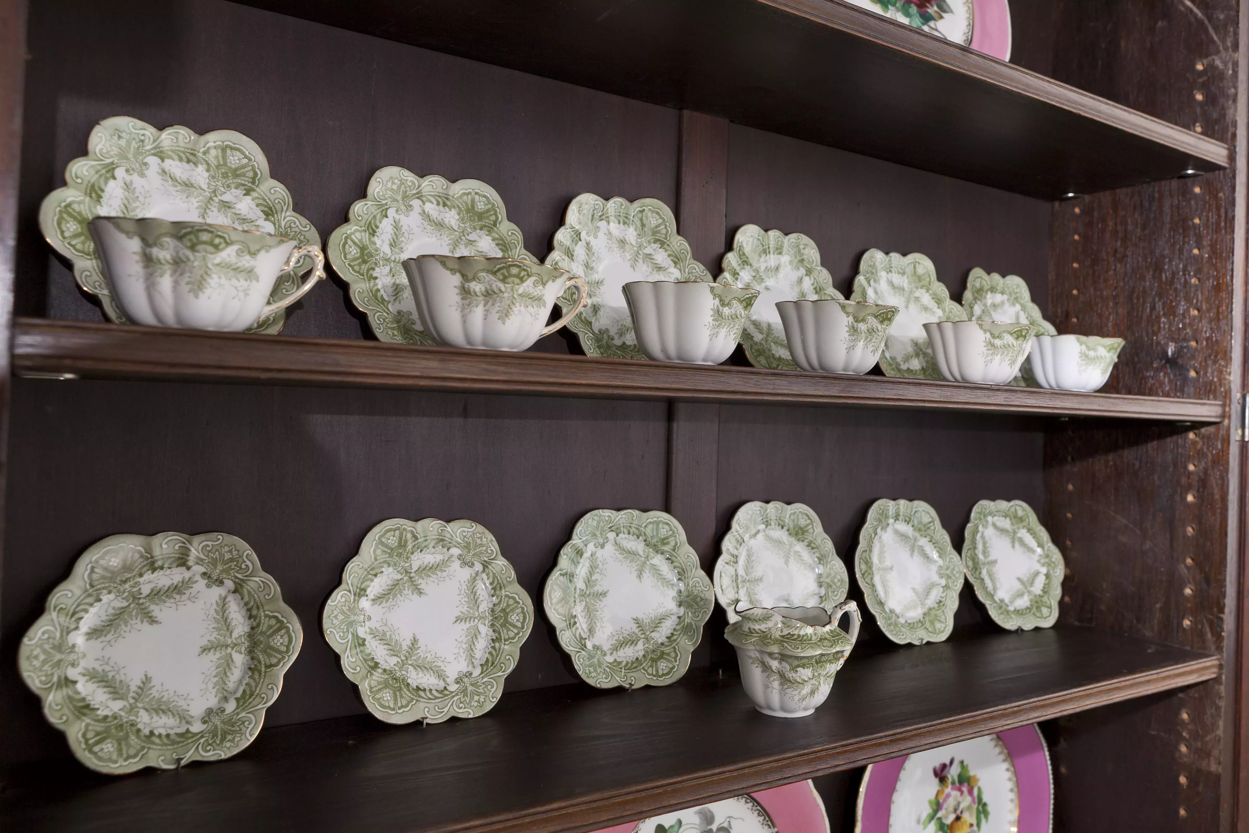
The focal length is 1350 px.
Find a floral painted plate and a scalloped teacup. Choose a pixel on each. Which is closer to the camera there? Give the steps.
Floral painted plate: at (160, 650), depth ≈ 82.7 cm
Scalloped teacup: at (195, 270), depth ≈ 72.0 cm
Comparison: 72.0 < 82.7
Closer to the camera: scalloped teacup
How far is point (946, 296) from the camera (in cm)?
121.0
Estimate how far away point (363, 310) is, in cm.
89.0
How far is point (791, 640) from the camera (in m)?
0.920
